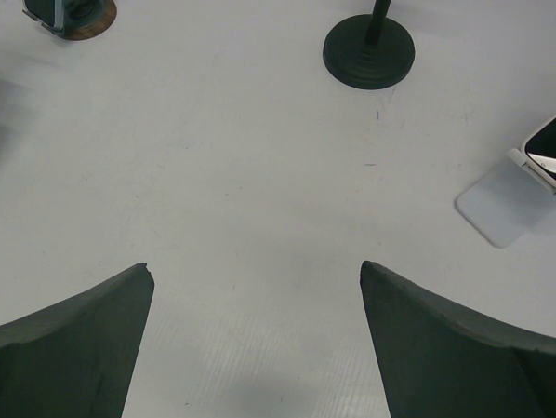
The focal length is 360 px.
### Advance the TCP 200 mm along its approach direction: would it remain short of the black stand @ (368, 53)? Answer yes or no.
Yes.

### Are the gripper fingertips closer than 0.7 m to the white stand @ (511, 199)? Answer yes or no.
Yes.

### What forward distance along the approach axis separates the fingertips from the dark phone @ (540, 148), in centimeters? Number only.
16.0

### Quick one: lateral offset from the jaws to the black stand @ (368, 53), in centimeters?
13.3 to the right

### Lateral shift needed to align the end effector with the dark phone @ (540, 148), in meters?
0.235 to the right

